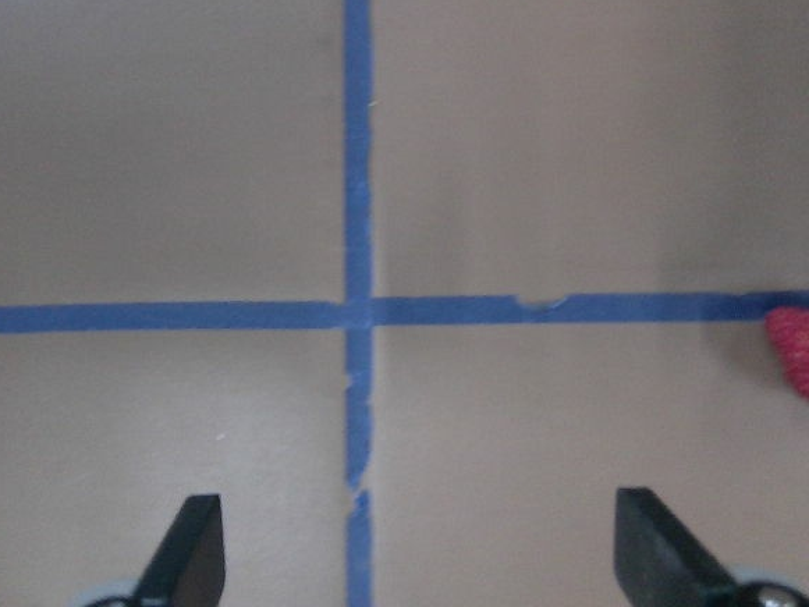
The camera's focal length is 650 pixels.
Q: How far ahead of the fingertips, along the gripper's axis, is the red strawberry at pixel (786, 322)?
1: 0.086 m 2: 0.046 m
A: 2
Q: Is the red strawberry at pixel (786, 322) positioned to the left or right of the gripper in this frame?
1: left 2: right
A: 2
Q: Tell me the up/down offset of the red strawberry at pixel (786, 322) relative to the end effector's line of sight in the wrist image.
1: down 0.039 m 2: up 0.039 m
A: 2
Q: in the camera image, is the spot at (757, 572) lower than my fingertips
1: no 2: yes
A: 2
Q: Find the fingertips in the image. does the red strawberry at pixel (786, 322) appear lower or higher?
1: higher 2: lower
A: 1
